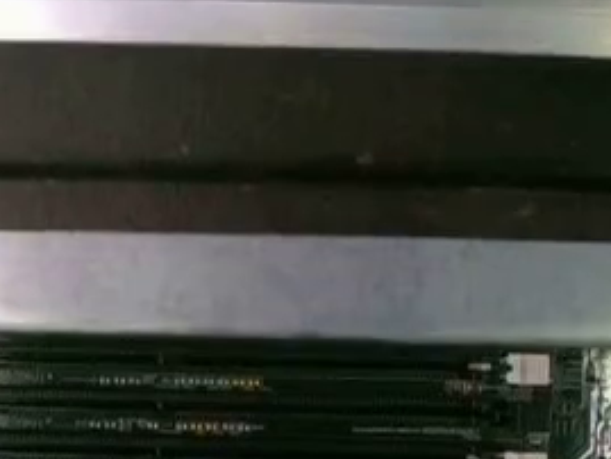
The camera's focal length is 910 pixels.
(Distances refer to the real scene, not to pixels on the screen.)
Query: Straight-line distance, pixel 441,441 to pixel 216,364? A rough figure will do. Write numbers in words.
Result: Two inches.
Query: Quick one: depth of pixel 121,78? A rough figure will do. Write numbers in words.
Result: Two inches.
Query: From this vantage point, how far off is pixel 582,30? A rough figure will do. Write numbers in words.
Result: Nine inches.
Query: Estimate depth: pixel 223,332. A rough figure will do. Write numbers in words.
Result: Two inches.
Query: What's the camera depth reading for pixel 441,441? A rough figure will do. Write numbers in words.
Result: Eight inches.
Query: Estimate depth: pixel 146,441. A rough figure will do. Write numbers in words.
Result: Eight inches.
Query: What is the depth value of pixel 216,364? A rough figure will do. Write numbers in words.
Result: Eight inches.
